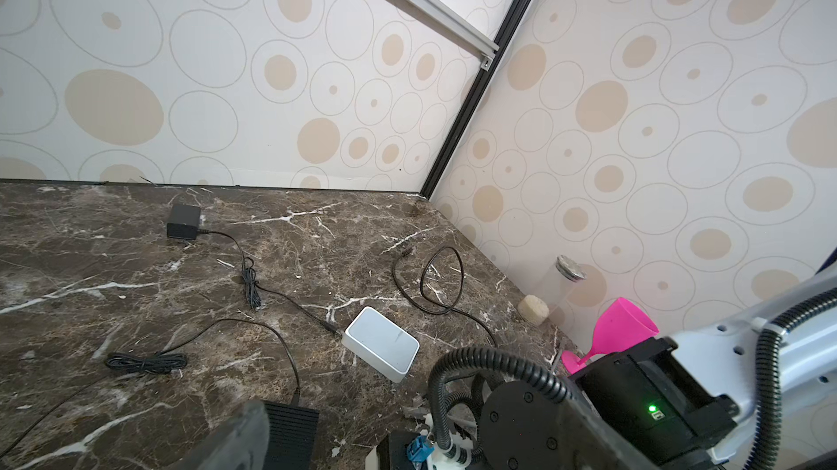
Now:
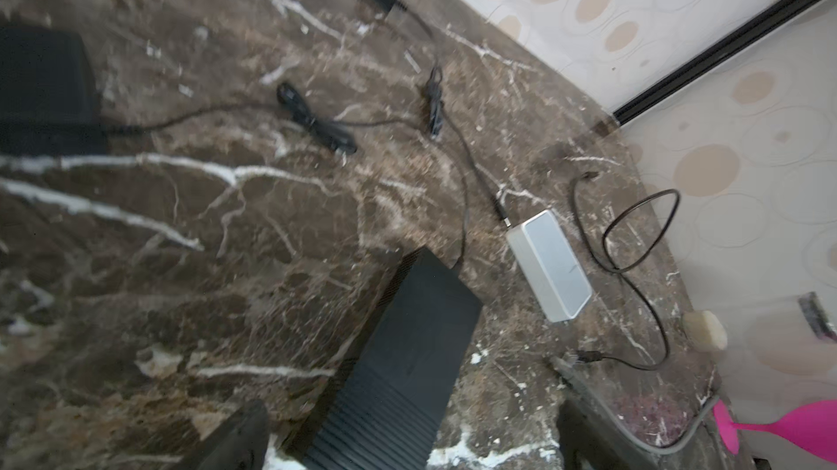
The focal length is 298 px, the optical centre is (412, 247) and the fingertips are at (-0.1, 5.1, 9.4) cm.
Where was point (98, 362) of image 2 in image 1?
out of view
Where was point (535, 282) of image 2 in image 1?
[373, 363]
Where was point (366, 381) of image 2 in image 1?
out of view
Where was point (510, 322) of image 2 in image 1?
[361, 405]
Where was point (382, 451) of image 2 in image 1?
out of view
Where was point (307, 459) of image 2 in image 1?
out of view
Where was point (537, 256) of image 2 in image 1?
[364, 346]
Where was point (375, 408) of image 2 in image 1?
out of view
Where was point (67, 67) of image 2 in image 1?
out of view
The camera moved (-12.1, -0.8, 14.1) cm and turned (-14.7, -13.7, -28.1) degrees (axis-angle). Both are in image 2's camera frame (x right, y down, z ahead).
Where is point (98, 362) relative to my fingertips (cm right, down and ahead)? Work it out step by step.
Match in image 1: out of view, so can't triangulate
Depth by eye ≈ 12.8 cm
Right of the camera ≈ -13.6 cm
Down from the camera ≈ 4.6 cm
Offset = (right, down, depth) - fingertips = (-13.6, 4.6, 12.8) - (-0.1, 5.1, 9.4) = (-13.5, -0.5, 3.4) cm
Between the fingers? no
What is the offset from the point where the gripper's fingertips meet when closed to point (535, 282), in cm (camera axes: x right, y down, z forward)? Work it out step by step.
Match in image 1: (373, 363)
Lens distortion: small
With the camera's turn undone = (373, 363) rotated by (14.7, 13.7, 28.1) degrees = (414, 270)
Shift in x = 414 - 535 = -121 px
Pixels from centre = 414 - 412 = 2 px
Depth = (focal length * move right - pixels from centre * move ahead) / shift = (298 * (-12.1) - 2 * 14.1) / (-121) = (-3605.8 - 28.2) / (-121) = -3634 / (-121) = 30.0 cm
Right of the camera ≈ 12.4 cm
Down from the camera ≈ 3.3 cm
Offset = (right, down, depth) - fingertips = (12.4, 3.3, 30.0) - (-0.1, 5.1, 9.4) = (12.5, -1.8, 20.6) cm
Between the fingers? no
